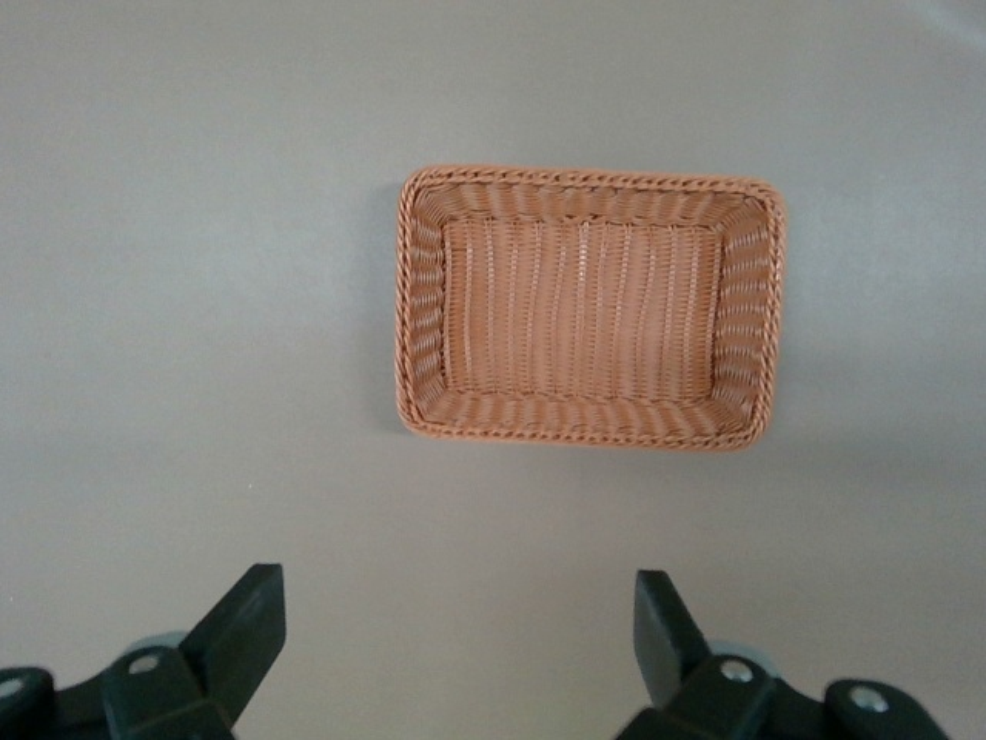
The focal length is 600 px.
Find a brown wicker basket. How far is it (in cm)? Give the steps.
Location: (580, 307)
Endpoints: (397, 298), (779, 316)
Apparent span = √((779 - 397)² + (316 - 298)²) = 382 px
True span ≈ 34.5 cm
Depth = focal length × true span / apparent span = 600 × 34.5 / 382 = 54.2 cm
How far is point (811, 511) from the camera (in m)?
0.619
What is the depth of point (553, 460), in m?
0.617
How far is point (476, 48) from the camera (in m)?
0.567
